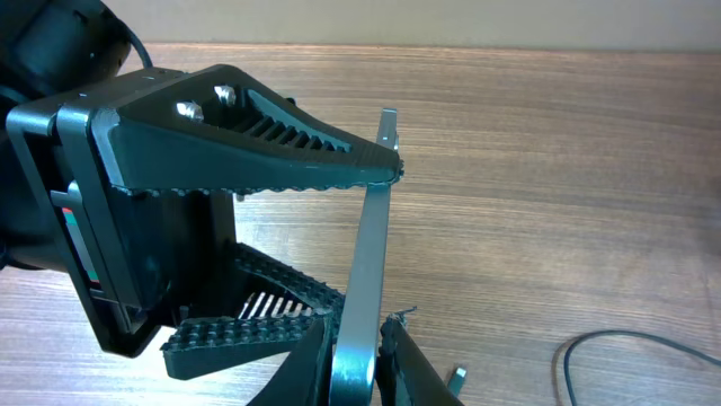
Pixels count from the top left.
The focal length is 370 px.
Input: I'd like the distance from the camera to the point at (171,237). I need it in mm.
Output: Around 132 mm.
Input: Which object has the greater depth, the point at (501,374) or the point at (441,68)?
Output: The point at (441,68).
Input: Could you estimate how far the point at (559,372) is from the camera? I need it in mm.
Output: Around 350 mm.
